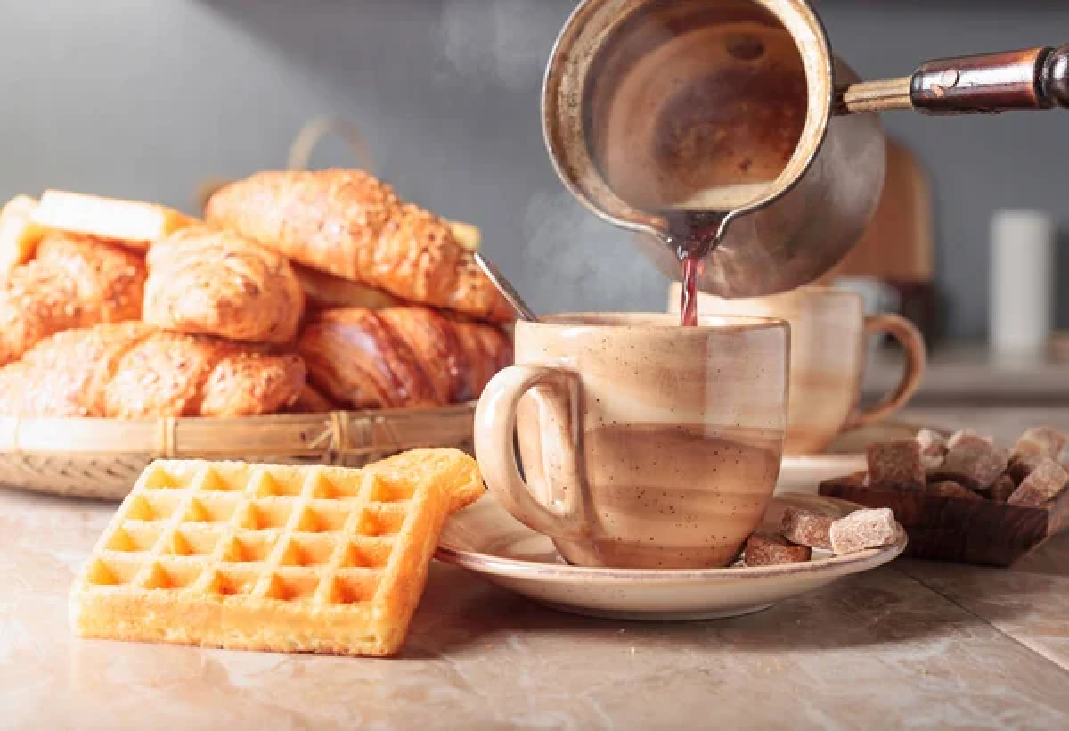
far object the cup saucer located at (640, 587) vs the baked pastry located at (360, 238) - the baked pastry
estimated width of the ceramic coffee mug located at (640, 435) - 10 centimetres
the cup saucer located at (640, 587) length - 14 centimetres
